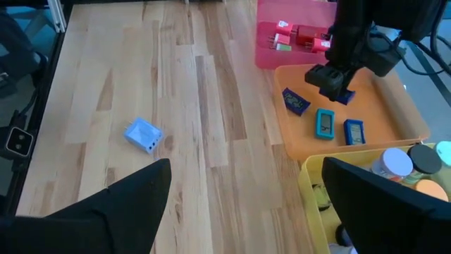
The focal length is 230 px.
- Drag the cap at (426, 161) horizontally toward the nearest side edge of the frame. Which of its sides is at the front, right or left?
- right
- Seen from the camera, to align the gripper with the cap at (426, 161), should I move the cap at (426, 161) left or right?
- left
